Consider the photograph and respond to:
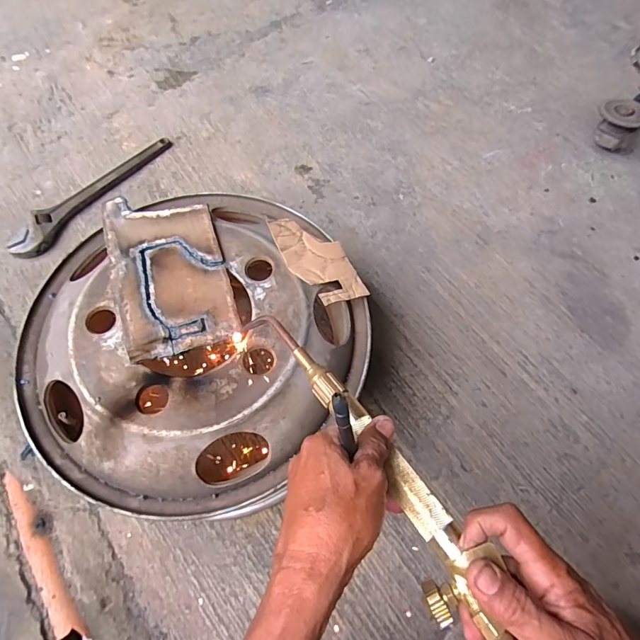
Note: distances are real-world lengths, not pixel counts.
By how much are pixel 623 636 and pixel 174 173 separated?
94.9 cm

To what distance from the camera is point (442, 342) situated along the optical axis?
2.337 feet

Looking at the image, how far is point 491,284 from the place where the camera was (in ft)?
2.51

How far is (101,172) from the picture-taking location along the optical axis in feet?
2.93

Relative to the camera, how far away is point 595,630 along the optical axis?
0.774ft

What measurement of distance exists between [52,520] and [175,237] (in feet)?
1.41

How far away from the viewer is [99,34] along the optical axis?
3.707ft

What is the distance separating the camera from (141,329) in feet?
1.58

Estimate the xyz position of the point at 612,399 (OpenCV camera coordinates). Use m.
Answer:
(0.468, 0.128, 0.668)

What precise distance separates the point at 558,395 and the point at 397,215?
1.427ft

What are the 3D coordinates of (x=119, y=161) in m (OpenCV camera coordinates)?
(-0.439, -0.348, 0.911)

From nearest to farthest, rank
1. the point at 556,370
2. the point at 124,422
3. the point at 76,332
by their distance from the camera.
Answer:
the point at 124,422 → the point at 76,332 → the point at 556,370

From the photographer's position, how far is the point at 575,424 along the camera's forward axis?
65.4 cm

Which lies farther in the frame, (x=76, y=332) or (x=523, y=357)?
(x=523, y=357)

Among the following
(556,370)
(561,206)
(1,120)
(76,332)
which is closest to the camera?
(76,332)

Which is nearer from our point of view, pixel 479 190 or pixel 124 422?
pixel 124 422

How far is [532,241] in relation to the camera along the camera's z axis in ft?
2.65

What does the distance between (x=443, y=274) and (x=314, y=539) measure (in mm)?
609

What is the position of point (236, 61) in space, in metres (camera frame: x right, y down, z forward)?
(-0.215, -0.662, 1.064)

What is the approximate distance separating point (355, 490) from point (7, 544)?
22.22 inches

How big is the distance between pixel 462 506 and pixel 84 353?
1.775ft

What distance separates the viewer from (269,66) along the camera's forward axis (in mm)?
1051

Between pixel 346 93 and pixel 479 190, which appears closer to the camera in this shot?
pixel 479 190
